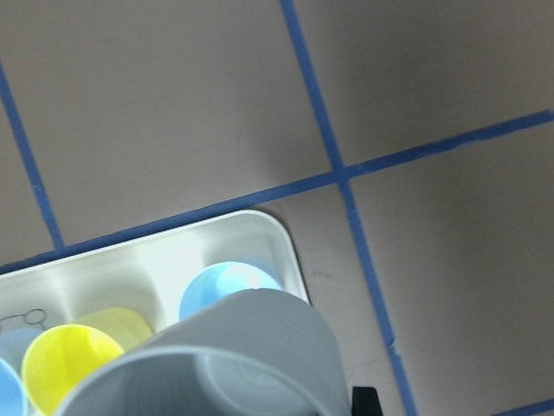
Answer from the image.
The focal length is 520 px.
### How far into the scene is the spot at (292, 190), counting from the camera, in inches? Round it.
The camera is 17 in from the spot at (292, 190).

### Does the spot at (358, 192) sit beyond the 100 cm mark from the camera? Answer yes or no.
no

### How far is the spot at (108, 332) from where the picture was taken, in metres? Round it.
Estimated at 0.36 m.

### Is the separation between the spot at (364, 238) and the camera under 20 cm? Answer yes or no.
no

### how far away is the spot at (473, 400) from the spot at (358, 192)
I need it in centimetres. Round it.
About 20 cm apart.

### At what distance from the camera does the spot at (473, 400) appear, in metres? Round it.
About 0.43 m.

